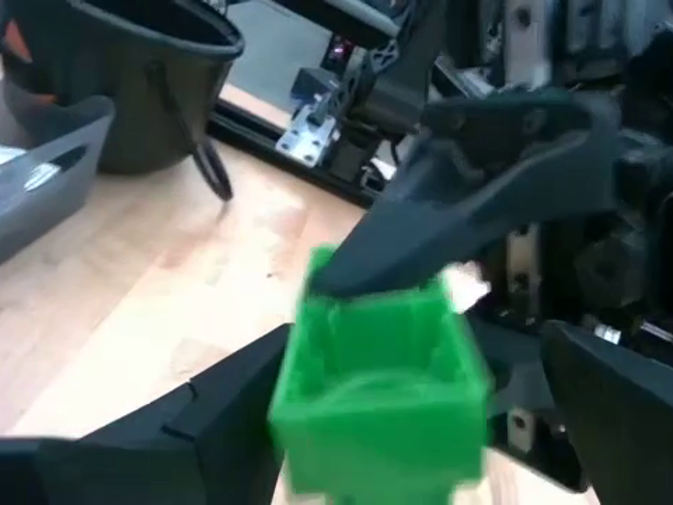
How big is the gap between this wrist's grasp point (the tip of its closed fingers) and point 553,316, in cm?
6.6

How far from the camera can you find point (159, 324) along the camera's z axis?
12.11 inches

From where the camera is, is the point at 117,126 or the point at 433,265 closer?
the point at 433,265

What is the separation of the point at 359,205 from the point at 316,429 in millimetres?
483

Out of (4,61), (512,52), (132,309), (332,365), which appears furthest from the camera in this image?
(4,61)

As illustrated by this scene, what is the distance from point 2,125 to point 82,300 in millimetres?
139

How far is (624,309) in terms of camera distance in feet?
0.43

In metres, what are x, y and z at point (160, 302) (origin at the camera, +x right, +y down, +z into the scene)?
(-0.119, 0.034, 0.322)

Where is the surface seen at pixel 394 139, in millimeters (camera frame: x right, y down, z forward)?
(69, -131, 525)

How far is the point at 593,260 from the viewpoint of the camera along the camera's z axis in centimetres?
12.9

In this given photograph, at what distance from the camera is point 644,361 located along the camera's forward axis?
76 mm

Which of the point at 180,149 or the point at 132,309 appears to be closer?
the point at 132,309

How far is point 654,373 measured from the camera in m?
0.07

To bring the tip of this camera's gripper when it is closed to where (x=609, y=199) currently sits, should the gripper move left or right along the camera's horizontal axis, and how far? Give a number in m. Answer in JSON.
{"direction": "right", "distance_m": 0.050}

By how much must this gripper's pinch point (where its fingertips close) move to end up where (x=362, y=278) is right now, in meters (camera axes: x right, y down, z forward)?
(-0.015, -0.015, -0.012)

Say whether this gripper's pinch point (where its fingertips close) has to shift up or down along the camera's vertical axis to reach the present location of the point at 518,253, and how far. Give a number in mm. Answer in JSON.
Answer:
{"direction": "up", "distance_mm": 20}

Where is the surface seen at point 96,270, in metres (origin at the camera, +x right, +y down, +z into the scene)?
(-0.162, 0.012, 0.322)

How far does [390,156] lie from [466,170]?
1.468 ft

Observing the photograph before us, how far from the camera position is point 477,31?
14.5 cm

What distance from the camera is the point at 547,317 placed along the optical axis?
0.15m

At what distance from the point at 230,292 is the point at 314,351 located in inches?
10.70

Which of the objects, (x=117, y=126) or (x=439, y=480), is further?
(x=117, y=126)

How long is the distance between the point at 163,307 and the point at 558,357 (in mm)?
279

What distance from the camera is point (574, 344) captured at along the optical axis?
0.09 metres

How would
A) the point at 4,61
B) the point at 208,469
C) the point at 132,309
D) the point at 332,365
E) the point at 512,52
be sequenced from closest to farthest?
the point at 208,469 < the point at 332,365 < the point at 512,52 < the point at 132,309 < the point at 4,61

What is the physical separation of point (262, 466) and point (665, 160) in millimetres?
130

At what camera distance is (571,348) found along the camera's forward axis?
0.291ft
